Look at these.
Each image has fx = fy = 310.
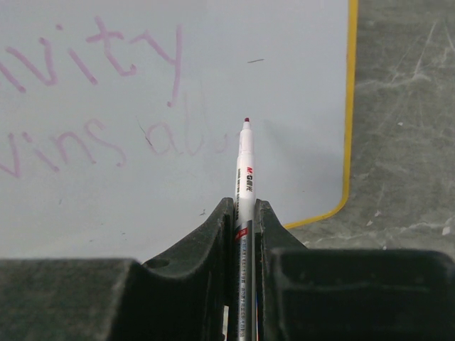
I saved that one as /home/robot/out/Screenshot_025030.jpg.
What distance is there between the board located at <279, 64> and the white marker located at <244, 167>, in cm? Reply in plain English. About 8.9 cm.
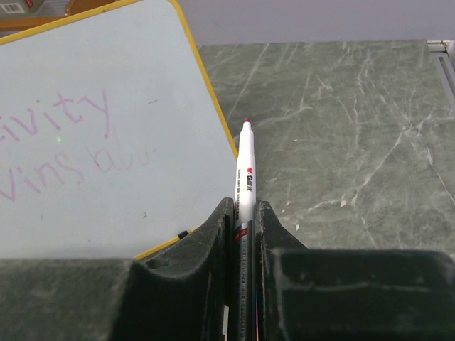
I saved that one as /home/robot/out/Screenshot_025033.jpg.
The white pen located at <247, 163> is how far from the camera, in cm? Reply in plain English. Depth: 16.0 cm.
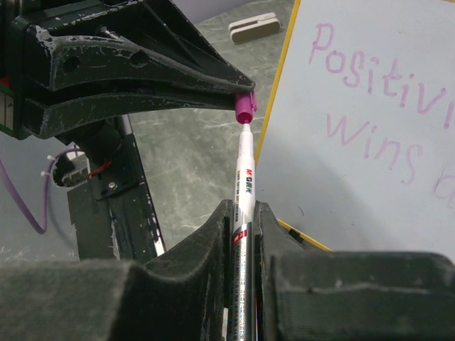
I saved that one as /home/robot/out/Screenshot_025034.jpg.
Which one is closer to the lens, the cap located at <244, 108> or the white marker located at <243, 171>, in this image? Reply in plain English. That's the white marker.
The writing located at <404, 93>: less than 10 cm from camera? no
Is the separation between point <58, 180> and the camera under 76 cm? yes
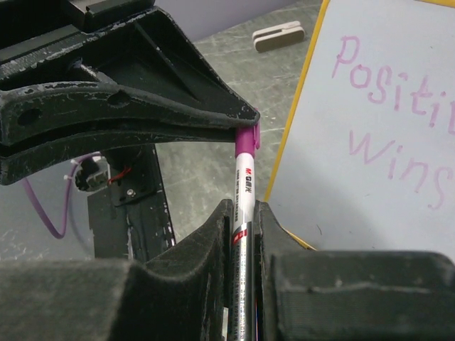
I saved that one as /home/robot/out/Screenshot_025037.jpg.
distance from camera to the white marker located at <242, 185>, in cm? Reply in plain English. I'd say 15.0 cm.
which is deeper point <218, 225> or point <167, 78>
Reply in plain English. Point <167, 78> lies farther out.
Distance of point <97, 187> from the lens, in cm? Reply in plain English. 53.9 cm from the camera.
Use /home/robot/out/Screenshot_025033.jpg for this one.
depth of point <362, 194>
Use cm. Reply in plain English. Close to 42.7 cm.
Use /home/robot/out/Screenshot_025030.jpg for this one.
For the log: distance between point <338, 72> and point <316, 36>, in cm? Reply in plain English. Roughly 3.2 cm.
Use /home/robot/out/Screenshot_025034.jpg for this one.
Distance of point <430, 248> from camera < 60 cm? yes
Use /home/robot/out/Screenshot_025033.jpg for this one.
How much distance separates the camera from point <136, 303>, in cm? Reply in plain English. About 4.5 cm.
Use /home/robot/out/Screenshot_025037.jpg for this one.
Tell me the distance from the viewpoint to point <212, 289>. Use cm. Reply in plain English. It's roughly 8.3 cm from the lens.
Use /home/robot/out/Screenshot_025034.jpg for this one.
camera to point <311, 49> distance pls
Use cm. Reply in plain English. The camera is 30.4 cm from point <311, 49>.
